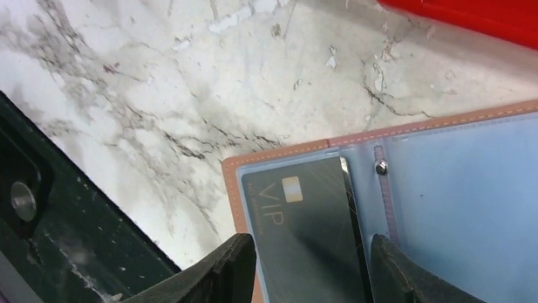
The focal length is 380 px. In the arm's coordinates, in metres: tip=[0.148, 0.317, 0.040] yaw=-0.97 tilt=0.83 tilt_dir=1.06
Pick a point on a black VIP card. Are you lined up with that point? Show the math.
Black VIP card: pixel (300, 204)
Going straight down, the gripper lands at: (336, 229)
Error right in the image ≈ -0.018 m
Error up in the image ≈ 0.010 m
Image right, in the arm's axes = (cos(yaw), sin(yaw)) = (cos(-0.97), sin(-0.97)) = (0.565, -0.825)
Image up, in the arm's axes = (-sin(yaw), cos(yaw)) = (0.825, 0.565)
Move = error right × image right + error up × image up = -0.018 × (0.565, -0.825) + 0.010 × (0.825, 0.565) = (-0.002, 0.020) m
Target = tip + move = (0.148, 0.317) + (-0.002, 0.020) = (0.146, 0.337) m
Distance to move = √((-0.002)² + 0.020²) = 0.02010 m
Lined up (within 0.02 m)? 0.02010 ≥ 0.02, so no
